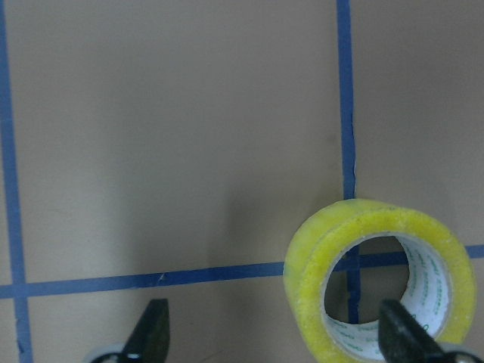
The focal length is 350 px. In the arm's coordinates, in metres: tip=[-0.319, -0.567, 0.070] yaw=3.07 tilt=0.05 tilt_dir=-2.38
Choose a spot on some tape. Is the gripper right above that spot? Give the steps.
Tape: at (439, 296)
Where the gripper would land: (258, 260)
Offset right in the image ≈ 0.105 m
Offset up in the image ≈ -0.016 m
Image right, in the arm's axes = (cos(yaw), sin(yaw)) = (cos(3.07), sin(3.07)) = (-0.997, 0.072)
Image up, in the arm's axes = (-sin(yaw), cos(yaw)) = (-0.072, -0.997)
Move = offset right × image right + offset up × image up = 0.105 × (-0.997, 0.072) + (-0.016) × (-0.072, -0.997) = (-0.104, 0.024) m
New position = tip + move = (-0.319, -0.567) + (-0.104, 0.024) = (-0.423, -0.543) m
Length of the move = √((-0.104)² + 0.024²) = 0.107 m
Lined up (within 0.02 m)? 0.107 ≥ 0.02, so no
